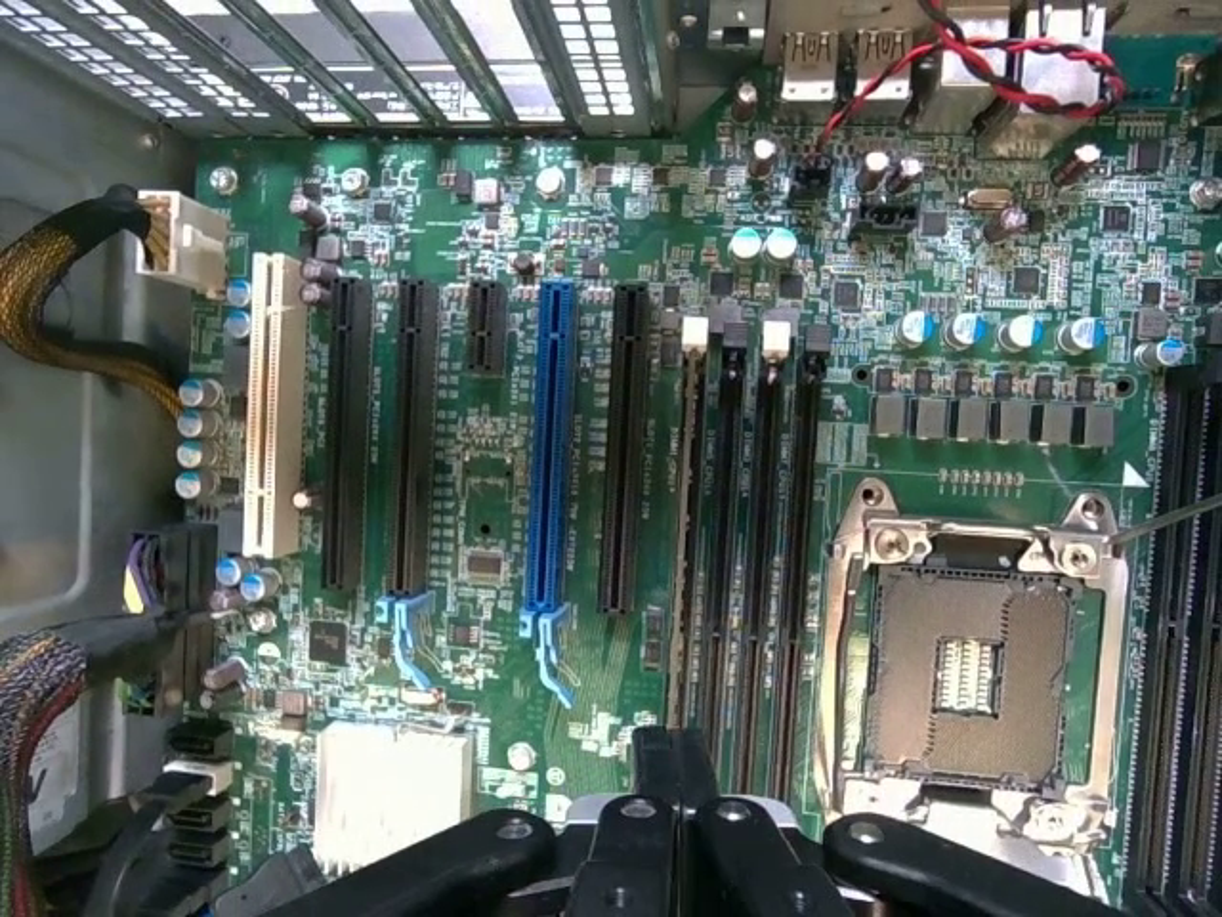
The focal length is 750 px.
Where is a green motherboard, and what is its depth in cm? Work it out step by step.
Position in the image: (1007, 434)
Edge pixels: (302, 502), (1154, 502)
Span in pixels = 1154 - 302 = 852 px
Physical span ~ 23.2 cm
Depth = focal length * physical span / span in pixels = 750 * 23.2 / 852 = 20.4 cm
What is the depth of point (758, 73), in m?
0.202
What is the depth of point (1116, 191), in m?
0.194
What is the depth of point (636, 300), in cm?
20.2
